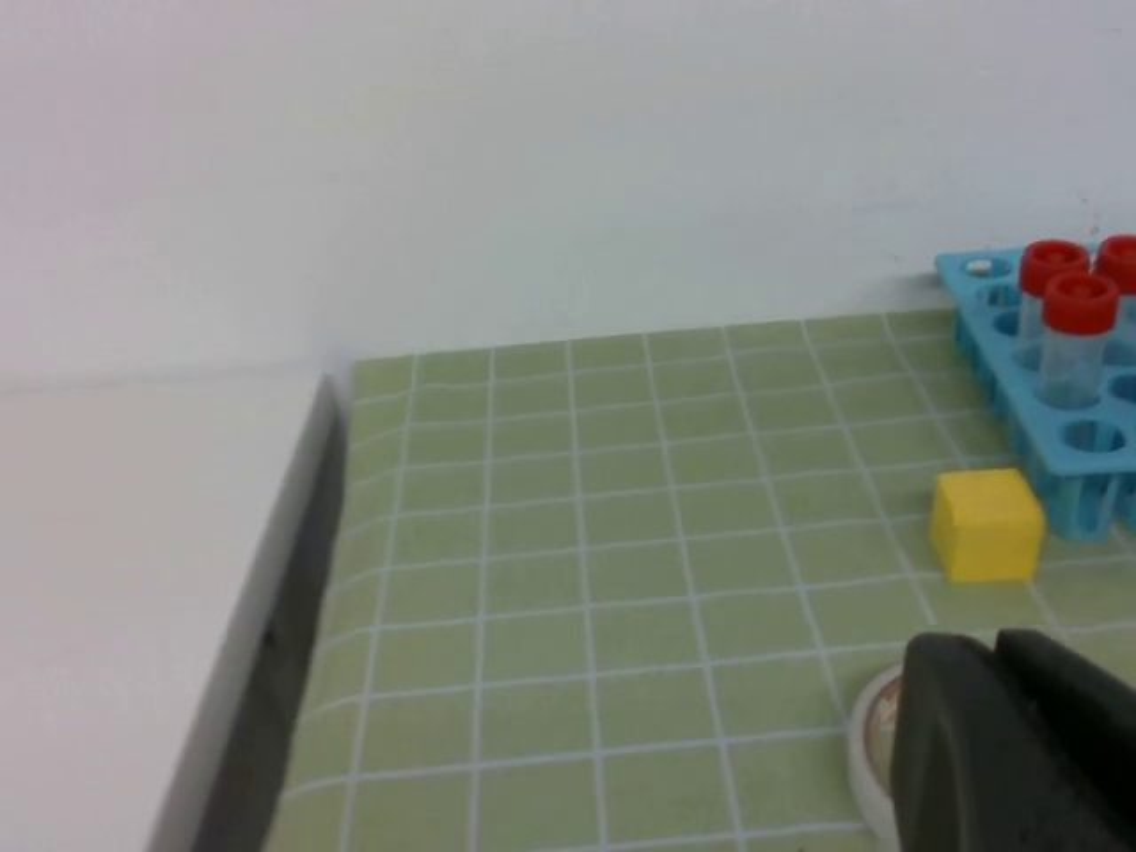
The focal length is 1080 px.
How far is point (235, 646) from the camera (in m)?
0.53
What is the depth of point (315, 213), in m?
0.67
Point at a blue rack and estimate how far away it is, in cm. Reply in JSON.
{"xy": [1078, 453], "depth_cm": 48.4}
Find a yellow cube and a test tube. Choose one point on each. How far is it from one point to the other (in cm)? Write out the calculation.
Yellow cube: at (987, 519), depth: about 47.6 cm
Test tube: at (1078, 315), depth: about 47.5 cm
Difference in the image plane: about 9.7 cm
Depth difference = 47.6 - 47.5 = 0.1 cm
Total distance = sqrt(difference in the image plane^2 + depth difference^2) = sqrt(9.7^2 + 0.1^2) = 9.7 cm
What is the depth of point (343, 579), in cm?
54.9
